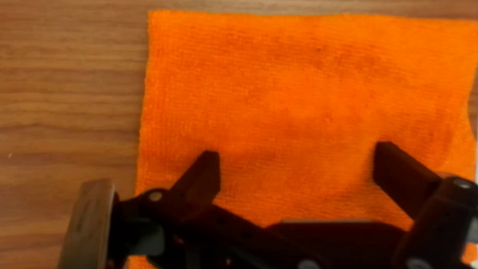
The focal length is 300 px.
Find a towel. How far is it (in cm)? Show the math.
Location: (304, 74)
Edges: (141, 115), (471, 124)
Span in pixels = √((471 - 141)² + (124 - 115)²) = 330 px
Physical span ≈ 17.0 cm
Depth = focal length · physical span / span in pixels = 300 · 17.0 / 330 = 15.5 cm
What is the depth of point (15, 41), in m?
0.141
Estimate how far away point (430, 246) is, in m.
0.078
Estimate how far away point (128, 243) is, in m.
0.086
